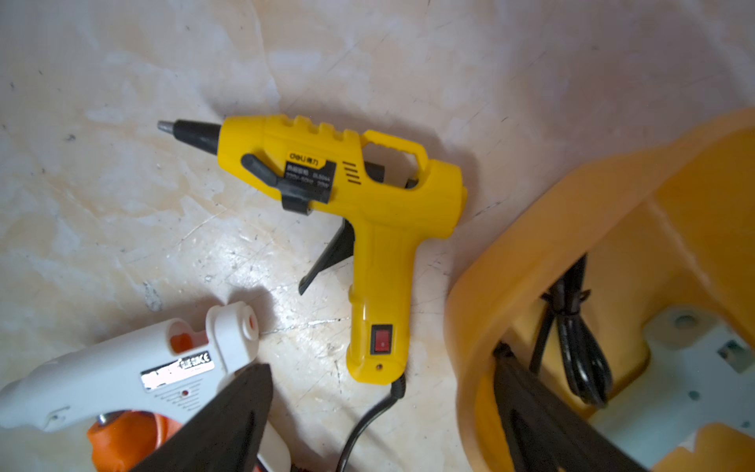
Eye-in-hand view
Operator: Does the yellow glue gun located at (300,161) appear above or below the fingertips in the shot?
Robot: Above
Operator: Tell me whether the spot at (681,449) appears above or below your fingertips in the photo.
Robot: Below
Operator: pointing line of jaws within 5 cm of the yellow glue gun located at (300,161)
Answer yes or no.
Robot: No
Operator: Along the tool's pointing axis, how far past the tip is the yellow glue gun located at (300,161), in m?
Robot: 0.051 m
